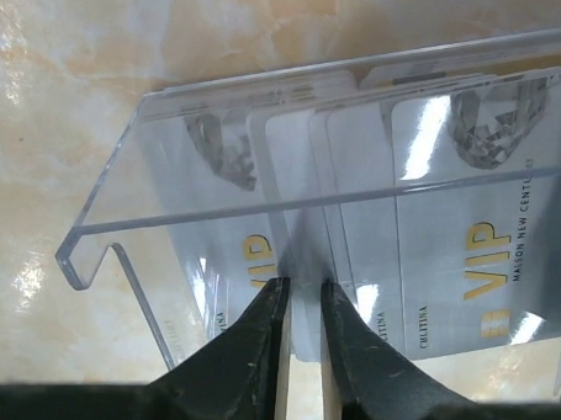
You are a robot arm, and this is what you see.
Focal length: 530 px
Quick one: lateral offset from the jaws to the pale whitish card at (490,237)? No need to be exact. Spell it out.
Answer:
forty-nine millimetres to the right
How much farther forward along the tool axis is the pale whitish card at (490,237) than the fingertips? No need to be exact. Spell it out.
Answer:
seven millimetres
